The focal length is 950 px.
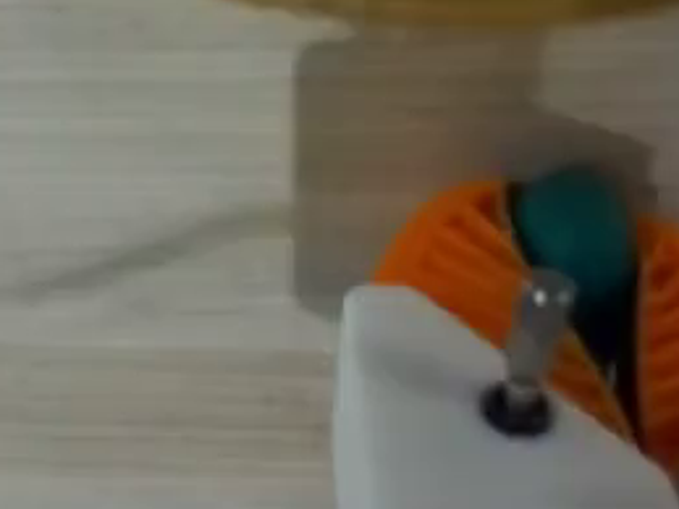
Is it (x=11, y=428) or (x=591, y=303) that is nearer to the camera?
(x=591, y=303)

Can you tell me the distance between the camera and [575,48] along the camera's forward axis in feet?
0.592

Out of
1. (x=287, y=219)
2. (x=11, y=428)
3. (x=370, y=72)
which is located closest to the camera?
(x=370, y=72)

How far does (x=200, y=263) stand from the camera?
210mm

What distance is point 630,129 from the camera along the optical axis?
191 millimetres

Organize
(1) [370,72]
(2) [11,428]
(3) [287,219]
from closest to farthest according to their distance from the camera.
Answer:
(1) [370,72] → (3) [287,219] → (2) [11,428]

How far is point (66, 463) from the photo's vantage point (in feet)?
0.818

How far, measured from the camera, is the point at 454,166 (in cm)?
19.6

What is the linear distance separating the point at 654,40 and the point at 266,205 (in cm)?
8.4

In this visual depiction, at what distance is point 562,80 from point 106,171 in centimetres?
9.4

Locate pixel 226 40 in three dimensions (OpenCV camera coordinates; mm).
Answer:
(-21, -40, 178)

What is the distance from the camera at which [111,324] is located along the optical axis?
220mm

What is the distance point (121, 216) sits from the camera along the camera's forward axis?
7.96 inches

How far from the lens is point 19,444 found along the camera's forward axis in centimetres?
24.5

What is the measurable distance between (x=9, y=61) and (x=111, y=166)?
29mm

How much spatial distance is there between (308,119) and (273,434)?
9.1 cm

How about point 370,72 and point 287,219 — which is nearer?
point 370,72

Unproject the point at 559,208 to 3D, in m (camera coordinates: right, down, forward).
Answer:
(0.044, -0.009, 0.191)

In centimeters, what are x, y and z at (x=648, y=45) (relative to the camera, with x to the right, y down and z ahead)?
(5.9, -4.0, 18.0)

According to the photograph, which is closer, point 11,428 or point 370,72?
point 370,72

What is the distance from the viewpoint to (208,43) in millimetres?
178

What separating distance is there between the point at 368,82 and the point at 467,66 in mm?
19
